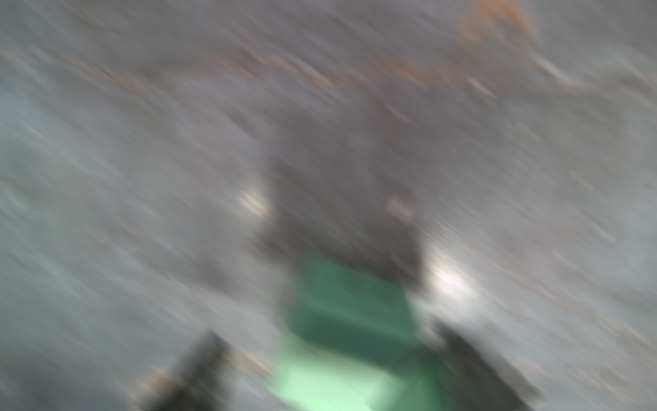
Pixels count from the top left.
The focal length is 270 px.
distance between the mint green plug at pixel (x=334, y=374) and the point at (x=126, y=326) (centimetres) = 10.1
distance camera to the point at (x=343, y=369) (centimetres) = 8.6
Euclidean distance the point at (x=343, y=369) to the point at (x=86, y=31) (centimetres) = 12.5
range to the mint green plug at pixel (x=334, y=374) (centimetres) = 8.7
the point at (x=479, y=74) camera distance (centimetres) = 7.8
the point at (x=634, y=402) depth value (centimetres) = 12.1
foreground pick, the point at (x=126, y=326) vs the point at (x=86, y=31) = point at (x=86, y=31)
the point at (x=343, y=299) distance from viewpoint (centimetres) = 8.7
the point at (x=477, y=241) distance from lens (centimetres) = 9.7
